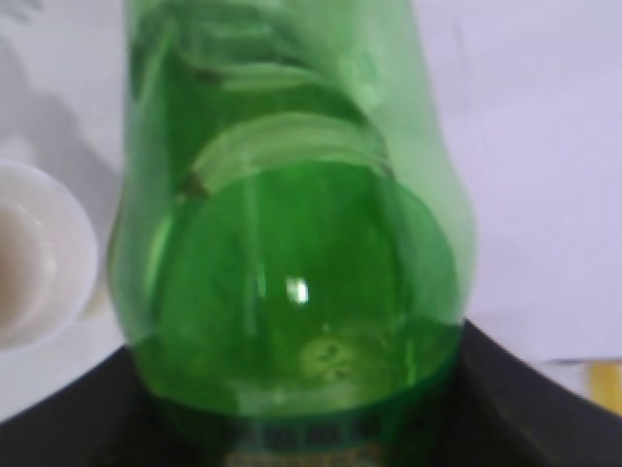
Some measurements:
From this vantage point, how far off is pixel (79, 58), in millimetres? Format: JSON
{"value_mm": 282}

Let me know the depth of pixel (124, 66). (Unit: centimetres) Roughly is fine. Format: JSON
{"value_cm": 30}

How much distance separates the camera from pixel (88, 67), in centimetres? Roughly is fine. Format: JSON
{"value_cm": 29}

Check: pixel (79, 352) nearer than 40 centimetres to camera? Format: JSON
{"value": true}

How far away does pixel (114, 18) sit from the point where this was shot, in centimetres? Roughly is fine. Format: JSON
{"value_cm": 30}

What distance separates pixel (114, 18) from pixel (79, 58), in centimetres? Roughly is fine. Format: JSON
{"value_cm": 4}

